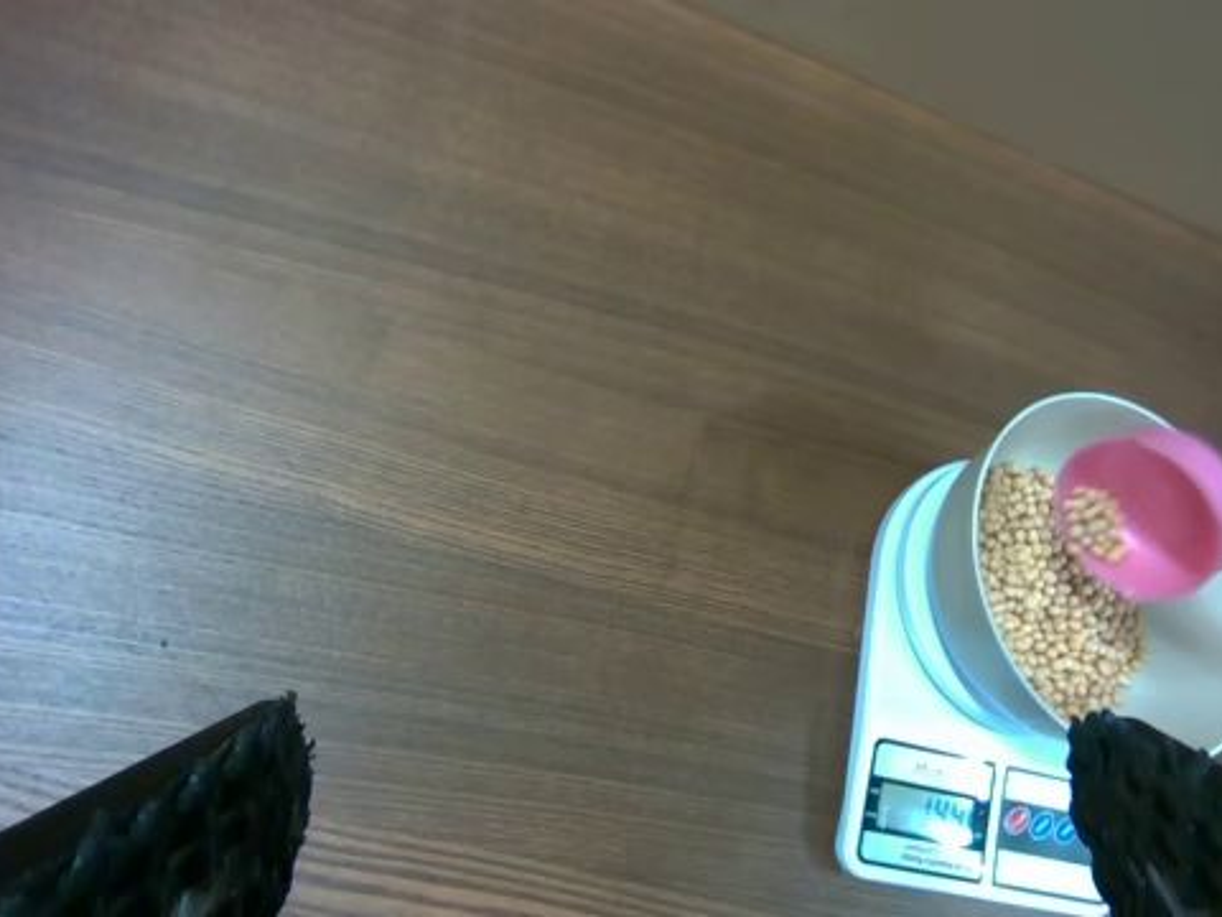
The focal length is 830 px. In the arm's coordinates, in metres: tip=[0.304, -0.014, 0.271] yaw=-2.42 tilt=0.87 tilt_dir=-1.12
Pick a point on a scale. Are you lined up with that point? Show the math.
Scale: pixel (953, 826)
Going straight down, the gripper lands at: (502, 770)
Error right in the picture ≈ 0.208 m
Error up in the picture ≈ -0.024 m
Picture right, in the arm's axes = (cos(yaw), sin(yaw)) = (cos(-2.42), sin(-2.42)) = (-0.751, -0.661)
Picture up, in the arm's axes = (-sin(yaw), cos(yaw)) = (0.661, -0.751)
Move = error right × picture right + error up × picture up = 0.208 × (-0.751, -0.661) + (-0.024) × (0.661, -0.751) = (-0.172, -0.119) m
New position = tip + move = (0.304, -0.014) + (-0.172, -0.119) = (0.132, -0.133) m
Length of the move = √((-0.172)² + (-0.119)²) = 0.209 m
Lined up (within 0.02 m)? 0.209 ≥ 0.02, so no
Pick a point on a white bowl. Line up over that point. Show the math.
White bowl: pixel (1197, 689)
Going straight down, the gripper lands at: (502, 770)
Error right in the picture ≈ 0.310 m
Error up in the picture ≈ 0.038 m
Picture right, in the arm's axes = (cos(yaw), sin(yaw)) = (cos(-2.42), sin(-2.42)) = (-0.751, -0.661)
Picture up, in the arm's axes = (-sin(yaw), cos(yaw)) = (0.661, -0.751)
Move = error right × picture right + error up × picture up = 0.310 × (-0.751, -0.661) + 0.038 × (0.661, -0.751) = (-0.208, -0.233) m
New position = tip + move = (0.304, -0.014) + (-0.208, -0.233) = (0.096, -0.247) m
Length of the move = √((-0.208)² + (-0.233)²) = 0.312 m
Lined up before moving (within 0.02 m)? 0.312 ≥ 0.02, so no
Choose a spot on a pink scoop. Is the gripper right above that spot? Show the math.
Pink scoop: pixel (1162, 472)
Going straight down, the gripper lands at: (502, 770)
Error right in the picture ≈ 0.252 m
Error up in the picture ≈ 0.120 m
Picture right, in the arm's axes = (cos(yaw), sin(yaw)) = (cos(-2.42), sin(-2.42)) = (-0.751, -0.661)
Picture up, in the arm's axes = (-sin(yaw), cos(yaw)) = (0.661, -0.751)
Move = error right × picture right + error up × picture up = 0.252 × (-0.751, -0.661) + 0.120 × (0.661, -0.751) = (-0.110, -0.257) m
New position = tip + move = (0.304, -0.014) + (-0.110, -0.257) = (0.194, -0.271) m
Length of the move = √((-0.110)² + (-0.257)²) = 0.280 m
Lined up (within 0.02 m)? 0.280 ≥ 0.02, so no
